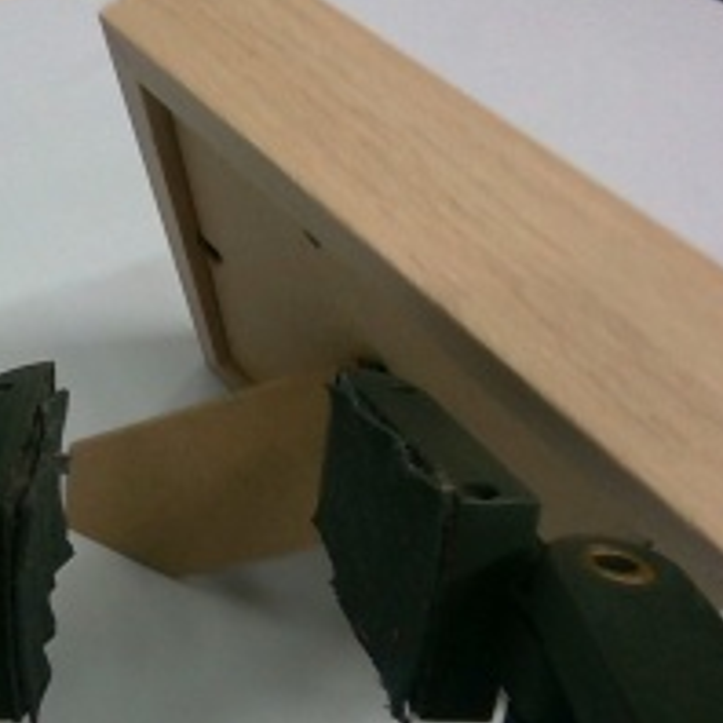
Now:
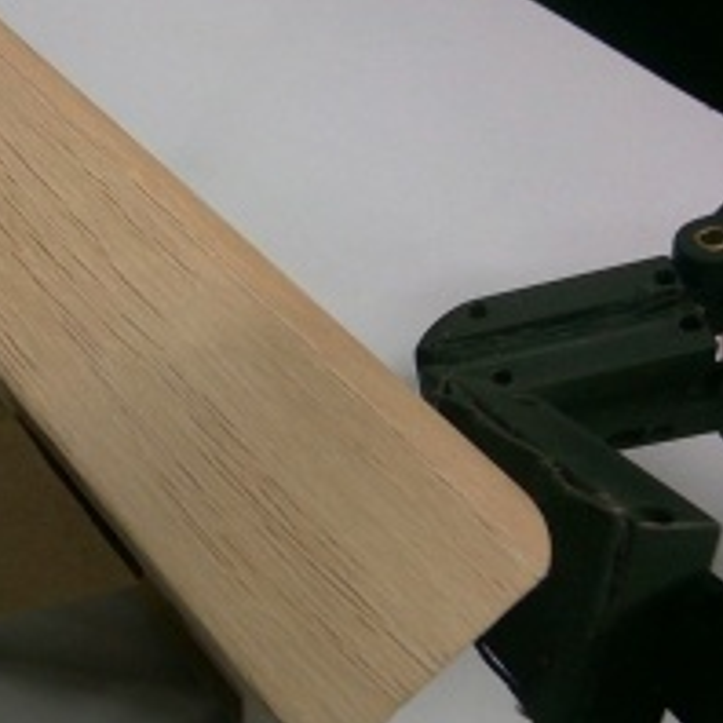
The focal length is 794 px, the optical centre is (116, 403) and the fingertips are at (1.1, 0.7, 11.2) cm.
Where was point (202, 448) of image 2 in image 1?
[622, 353]
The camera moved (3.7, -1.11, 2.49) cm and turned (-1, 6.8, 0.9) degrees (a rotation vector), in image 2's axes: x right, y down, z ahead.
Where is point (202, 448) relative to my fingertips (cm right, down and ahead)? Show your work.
Same point in image 1: (622, 353)
Lens distortion: small
With the camera's turn undone = (622, 353) rotated by (1, -6.8, -0.9) degrees = (498, 336)
Parallax in x = 498 - 202 = 296 px
Pixels from centre = 498 - 116 = 382 px
Depth = (focal length · move right - pixels from centre · move ahead) / parallax = (794 · 3.7 - 382 · 2.49) / 296 = (2937.8 - 951.18) / 296 = 1986.62 / 296 = 6.7 cm
Right of the camera = (x - centre x) · depth / focal length = (202 - 116) · 6.7 / 794 = 0.7 cm
Down from the camera = (y - centre y) · depth / focal length = (448 - 403) · 6.7 / 794 = 0.4 cm
From the fingertips = (right, down, depth) - fingertips = (0.7, 0.4, 6.7) - (1.1, 0.7, 11.2) = (-0.4, -0.3, -4.5) cm
If I closed now, would that point be between the fingertips? maybe
